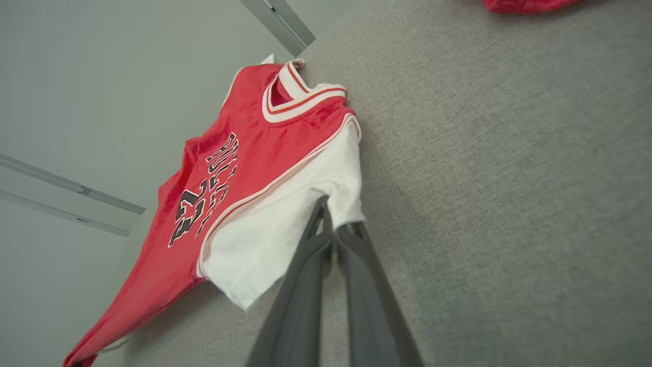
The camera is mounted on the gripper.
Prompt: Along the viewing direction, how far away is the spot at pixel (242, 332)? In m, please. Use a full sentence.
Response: From the lens, the spot at pixel (242, 332) is about 0.191 m away.

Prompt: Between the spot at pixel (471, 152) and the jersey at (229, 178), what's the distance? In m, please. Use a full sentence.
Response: The 3D distance between the spot at pixel (471, 152) and the jersey at (229, 178) comes to 0.227 m.

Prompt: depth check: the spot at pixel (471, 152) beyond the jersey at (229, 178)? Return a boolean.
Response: false

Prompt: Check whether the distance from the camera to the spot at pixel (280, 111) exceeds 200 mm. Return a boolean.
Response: true

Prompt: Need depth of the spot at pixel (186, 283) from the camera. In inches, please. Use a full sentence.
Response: In this image, the depth of the spot at pixel (186, 283) is roughly 8.6 in.

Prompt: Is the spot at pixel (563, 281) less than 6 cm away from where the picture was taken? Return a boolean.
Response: false

